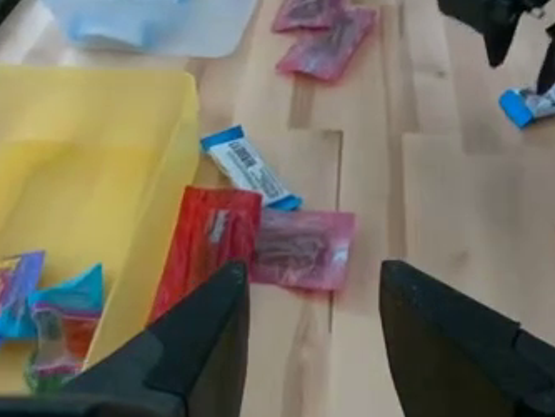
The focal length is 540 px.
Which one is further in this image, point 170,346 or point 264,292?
point 264,292

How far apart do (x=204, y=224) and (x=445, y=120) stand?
0.660 feet

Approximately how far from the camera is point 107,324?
0.25 metres

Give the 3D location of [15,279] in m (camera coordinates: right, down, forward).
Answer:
(-0.158, 0.043, 0.322)

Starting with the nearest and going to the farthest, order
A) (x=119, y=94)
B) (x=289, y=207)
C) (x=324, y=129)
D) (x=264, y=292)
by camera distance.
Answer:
(x=264, y=292) → (x=289, y=207) → (x=119, y=94) → (x=324, y=129)

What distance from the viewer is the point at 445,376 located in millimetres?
77

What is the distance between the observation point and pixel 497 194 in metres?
0.36

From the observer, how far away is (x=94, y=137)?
1.353ft

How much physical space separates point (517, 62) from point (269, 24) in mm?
223

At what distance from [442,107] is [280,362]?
23.9cm

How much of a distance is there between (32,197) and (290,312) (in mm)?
208

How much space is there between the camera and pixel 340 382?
11.30 inches

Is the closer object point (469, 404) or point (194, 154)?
point (469, 404)

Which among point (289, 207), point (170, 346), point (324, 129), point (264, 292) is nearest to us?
point (170, 346)

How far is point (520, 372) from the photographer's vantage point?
0.211ft

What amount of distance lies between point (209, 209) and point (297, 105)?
132mm

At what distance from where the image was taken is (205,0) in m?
0.44

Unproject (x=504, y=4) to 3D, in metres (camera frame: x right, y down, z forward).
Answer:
(0.113, -0.102, 0.267)

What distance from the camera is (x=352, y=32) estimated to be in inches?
19.01

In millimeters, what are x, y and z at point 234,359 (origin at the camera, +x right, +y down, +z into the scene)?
(-7, 24, 87)

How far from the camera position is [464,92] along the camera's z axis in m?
0.43

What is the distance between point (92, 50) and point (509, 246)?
39.7cm

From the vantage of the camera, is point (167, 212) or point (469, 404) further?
point (167, 212)
